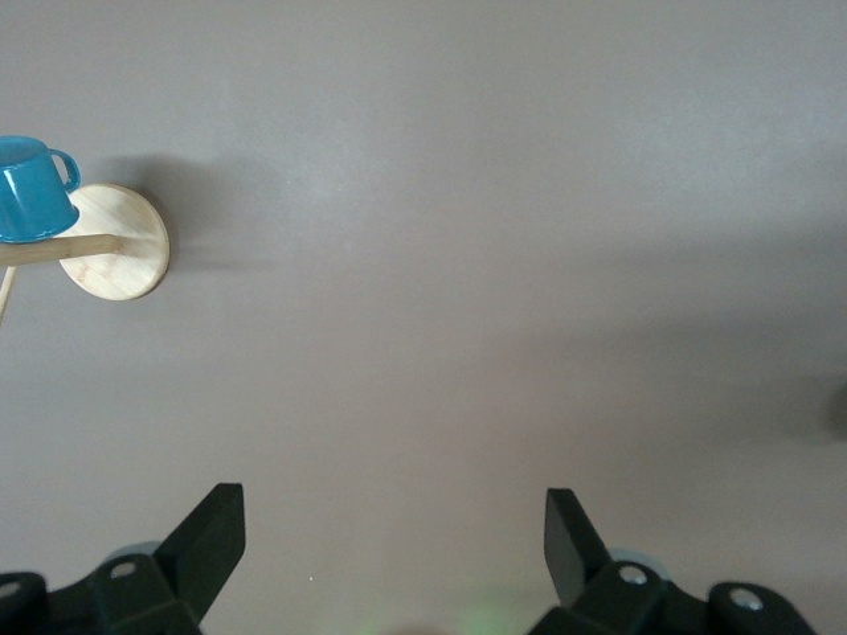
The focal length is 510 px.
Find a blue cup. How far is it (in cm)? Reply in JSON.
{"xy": [36, 211], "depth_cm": 44.1}
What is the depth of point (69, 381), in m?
0.626
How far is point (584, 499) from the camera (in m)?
0.619
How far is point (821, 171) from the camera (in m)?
0.522
